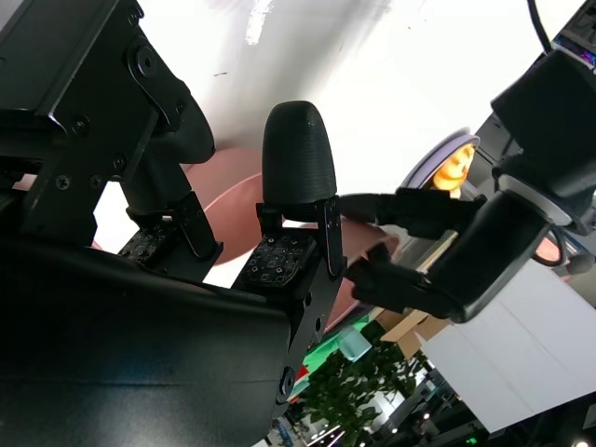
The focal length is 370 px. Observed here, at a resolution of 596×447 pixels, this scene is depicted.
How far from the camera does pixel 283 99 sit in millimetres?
320

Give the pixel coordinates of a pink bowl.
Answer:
[237, 182]

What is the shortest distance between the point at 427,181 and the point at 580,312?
5.863ft

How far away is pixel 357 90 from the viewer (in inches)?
15.23

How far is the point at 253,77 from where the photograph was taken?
0.910 ft

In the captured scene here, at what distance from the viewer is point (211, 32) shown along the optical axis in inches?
8.86

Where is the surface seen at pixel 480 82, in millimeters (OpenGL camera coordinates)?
(310, 246, -625)

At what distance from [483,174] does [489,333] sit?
961 mm

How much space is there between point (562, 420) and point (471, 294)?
4006 mm

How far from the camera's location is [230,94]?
275 millimetres

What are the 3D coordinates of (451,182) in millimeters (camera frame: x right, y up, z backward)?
(299, 85, -726)

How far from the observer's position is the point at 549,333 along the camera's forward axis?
78.95 inches

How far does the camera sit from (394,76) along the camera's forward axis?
41.4cm

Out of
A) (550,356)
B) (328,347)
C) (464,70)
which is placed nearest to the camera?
(464,70)

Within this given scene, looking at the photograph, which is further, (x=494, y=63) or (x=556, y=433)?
(x=556, y=433)

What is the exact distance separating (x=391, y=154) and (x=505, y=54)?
0.255m

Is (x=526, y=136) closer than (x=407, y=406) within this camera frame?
Yes

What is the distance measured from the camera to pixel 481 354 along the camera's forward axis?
224.5 cm
